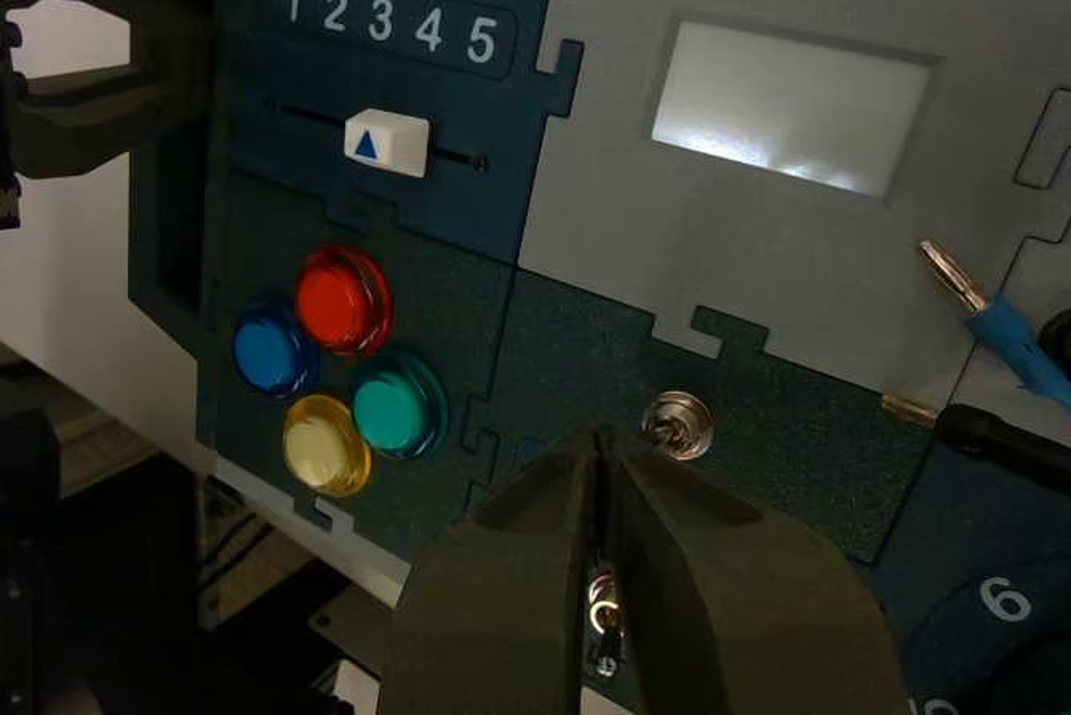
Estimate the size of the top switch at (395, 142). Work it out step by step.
Real size ≈ 2.0 cm
Endpoints: (345, 133), (427, 149)
Size in pixels = √((427 − 345)² + (149 − 133)²) = 84 px
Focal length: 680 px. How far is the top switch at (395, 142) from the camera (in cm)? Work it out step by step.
Depth = focal length × real size ÷ size in pixels = 680 × 2.0 ÷ 84 = 16.2 cm
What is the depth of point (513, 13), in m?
0.16
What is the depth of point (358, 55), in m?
0.18
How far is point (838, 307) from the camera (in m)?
0.14
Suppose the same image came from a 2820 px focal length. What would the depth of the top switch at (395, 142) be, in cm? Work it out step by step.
Depth = focal length × real size ÷ size in pixels = 2820 × 2.0 ÷ 84 = 67.1 cm
